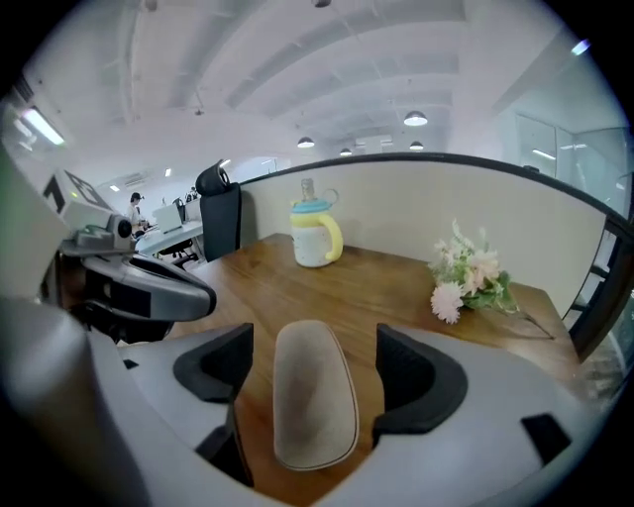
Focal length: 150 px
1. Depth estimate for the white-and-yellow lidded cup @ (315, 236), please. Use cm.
Roughly 35 centimeters from the viewpoint.
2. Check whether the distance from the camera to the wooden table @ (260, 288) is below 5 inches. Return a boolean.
false
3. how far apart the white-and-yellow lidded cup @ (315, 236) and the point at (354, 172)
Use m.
Estimated: 0.23 meters.
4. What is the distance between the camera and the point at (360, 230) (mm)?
About 450 millimeters.
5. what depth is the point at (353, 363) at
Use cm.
Roughly 16 centimeters from the viewpoint.
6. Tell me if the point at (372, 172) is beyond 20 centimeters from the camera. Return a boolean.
true
